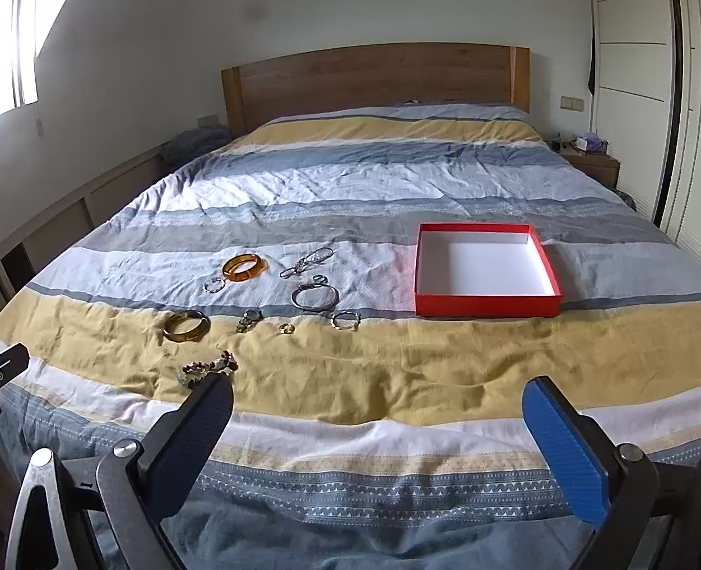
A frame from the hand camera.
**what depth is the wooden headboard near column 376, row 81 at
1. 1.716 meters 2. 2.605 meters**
1

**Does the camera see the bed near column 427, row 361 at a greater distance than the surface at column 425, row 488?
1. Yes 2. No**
1

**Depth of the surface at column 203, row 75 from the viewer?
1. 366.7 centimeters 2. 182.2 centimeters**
2

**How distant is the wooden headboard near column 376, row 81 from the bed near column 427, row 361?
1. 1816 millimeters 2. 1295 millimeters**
1

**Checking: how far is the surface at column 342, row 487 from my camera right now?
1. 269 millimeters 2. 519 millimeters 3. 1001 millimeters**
1

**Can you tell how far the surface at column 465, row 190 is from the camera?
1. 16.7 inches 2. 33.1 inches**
2

